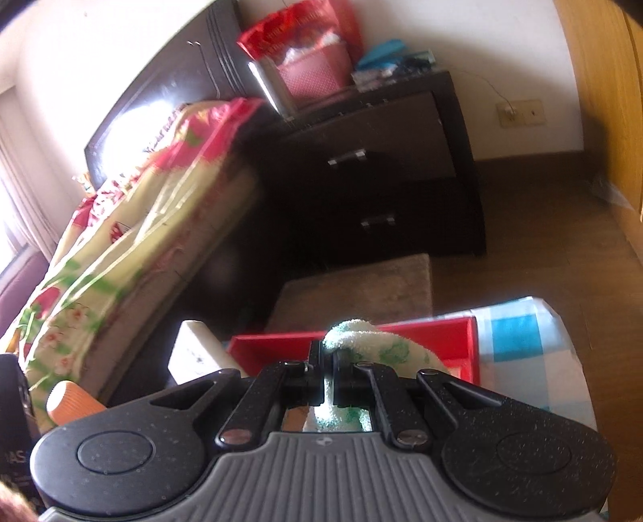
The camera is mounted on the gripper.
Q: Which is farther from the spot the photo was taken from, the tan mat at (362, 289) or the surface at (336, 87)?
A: surface at (336, 87)
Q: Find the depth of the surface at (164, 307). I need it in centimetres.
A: 51.7
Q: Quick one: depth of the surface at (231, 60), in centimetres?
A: 75.0
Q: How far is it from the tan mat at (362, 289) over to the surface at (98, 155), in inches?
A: 72.8
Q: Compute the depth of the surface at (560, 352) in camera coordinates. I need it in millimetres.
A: 218
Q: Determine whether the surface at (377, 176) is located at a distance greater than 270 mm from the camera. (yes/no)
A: Yes
